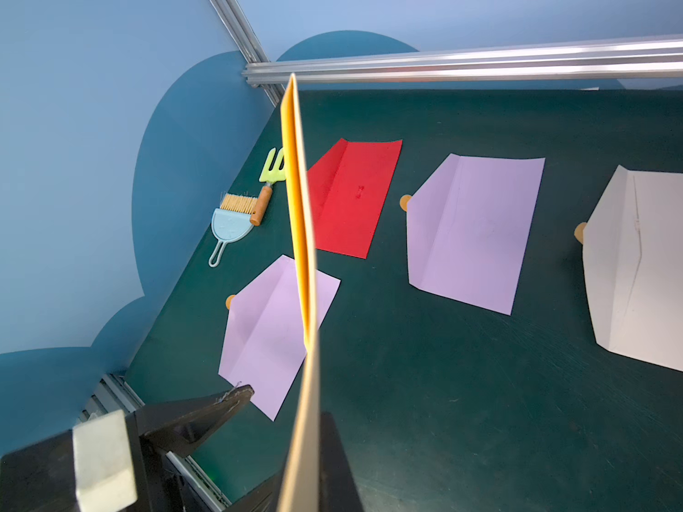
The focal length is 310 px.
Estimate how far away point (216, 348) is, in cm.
55.7
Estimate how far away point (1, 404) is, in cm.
51.8
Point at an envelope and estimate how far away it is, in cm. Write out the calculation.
Pixel: (662, 250)
Edge pixels: (663, 172), (663, 365)
Size in pixels = 365 - 172 = 193 px
Physical size ≈ 21.8 cm
Distance = focal length * physical size / size in pixels = 310 * 21.8 / 193 = 35.0 cm
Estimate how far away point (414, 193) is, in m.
0.509
